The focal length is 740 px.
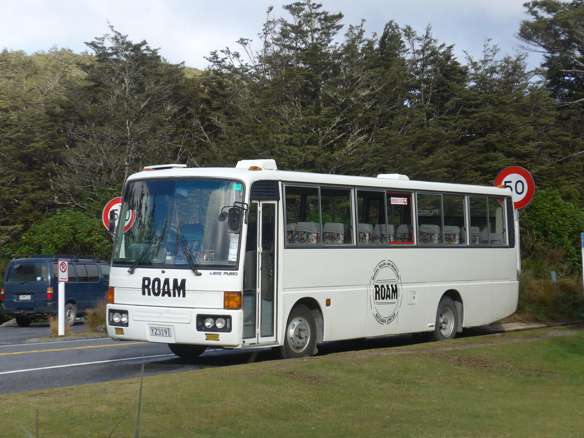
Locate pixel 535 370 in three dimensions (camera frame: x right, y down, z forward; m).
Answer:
(3.42, 2.12, 10.36)

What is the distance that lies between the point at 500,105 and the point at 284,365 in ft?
182

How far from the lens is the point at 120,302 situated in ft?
37.1

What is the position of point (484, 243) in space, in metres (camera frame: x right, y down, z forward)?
(4.31, 0.55, 16.47)

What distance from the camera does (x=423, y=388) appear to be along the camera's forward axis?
8695 mm

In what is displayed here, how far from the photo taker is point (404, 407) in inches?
295

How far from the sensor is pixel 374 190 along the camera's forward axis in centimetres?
1381

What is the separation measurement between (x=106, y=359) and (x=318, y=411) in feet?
21.5

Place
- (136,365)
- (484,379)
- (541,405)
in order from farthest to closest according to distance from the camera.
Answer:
(136,365), (484,379), (541,405)

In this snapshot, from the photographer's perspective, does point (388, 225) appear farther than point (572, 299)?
No

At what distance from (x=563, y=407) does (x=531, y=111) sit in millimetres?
60632

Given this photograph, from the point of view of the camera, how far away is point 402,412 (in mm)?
7207

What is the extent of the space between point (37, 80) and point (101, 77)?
2077cm

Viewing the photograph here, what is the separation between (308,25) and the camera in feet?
172

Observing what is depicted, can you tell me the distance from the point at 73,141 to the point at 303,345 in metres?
45.4

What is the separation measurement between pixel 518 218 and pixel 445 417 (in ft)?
37.6

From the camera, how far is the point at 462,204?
16.0 metres

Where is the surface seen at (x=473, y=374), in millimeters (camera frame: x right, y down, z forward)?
(2416, 2079, 9828)

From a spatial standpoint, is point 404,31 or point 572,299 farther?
point 404,31

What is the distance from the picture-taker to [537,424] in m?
6.69

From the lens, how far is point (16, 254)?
3634 cm

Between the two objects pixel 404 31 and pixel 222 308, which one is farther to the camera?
pixel 404 31

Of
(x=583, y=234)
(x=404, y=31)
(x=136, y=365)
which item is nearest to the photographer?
(x=136, y=365)
